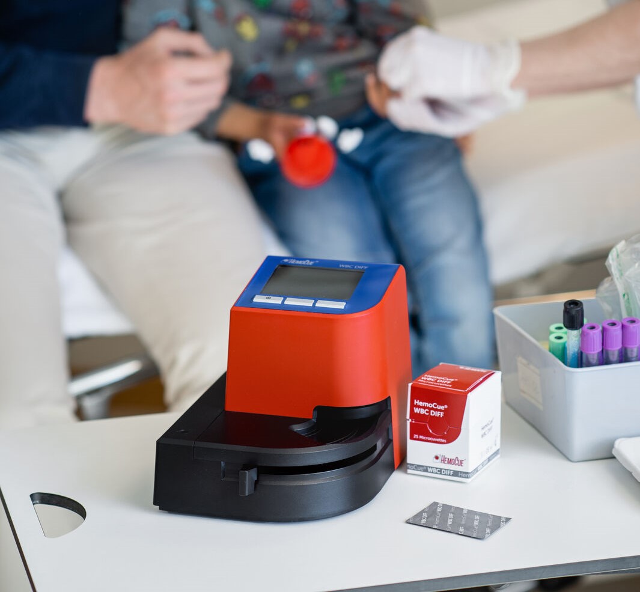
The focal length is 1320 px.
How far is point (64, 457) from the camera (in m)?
1.063
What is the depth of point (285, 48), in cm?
175.4
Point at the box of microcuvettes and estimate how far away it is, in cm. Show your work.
Location: (454, 422)
Edge pixels: (440, 477), (466, 366)
Size in pixels = sqrt((466 - 440)**2 + (477 - 366)**2) = 114 px
Real size ~ 8.5 cm
Distance = focal length * real size / size in pixels = 1320 * 8.5 / 114 = 98.4 cm
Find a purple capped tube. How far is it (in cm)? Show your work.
Location: (591, 345)
Edge pixels: (590, 365), (592, 323)
Size in pixels = sqrt((592 - 590)**2 + (365 - 323)**2) = 42 px
Real size ~ 3.2 cm
Distance = focal length * real size / size in pixels = 1320 * 3.2 / 42 = 100.6 cm
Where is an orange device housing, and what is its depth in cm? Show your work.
Location: (323, 359)
Edge pixels: (228, 365), (409, 356)
Size in pixels = sqrt((409 - 228)**2 + (365 - 356)**2) = 181 px
Real size ~ 13.3 cm
Distance = focal length * real size / size in pixels = 1320 * 13.3 / 181 = 97.0 cm
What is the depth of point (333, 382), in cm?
95.8
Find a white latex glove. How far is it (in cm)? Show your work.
Location: (448, 82)
Edge pixels: (379, 77), (523, 92)
Size in pixels = sqrt((523 - 379)**2 + (92 - 77)**2) = 145 px
Real size ~ 16.8 cm
Distance = focal length * real size / size in pixels = 1320 * 16.8 / 145 = 152.9 cm
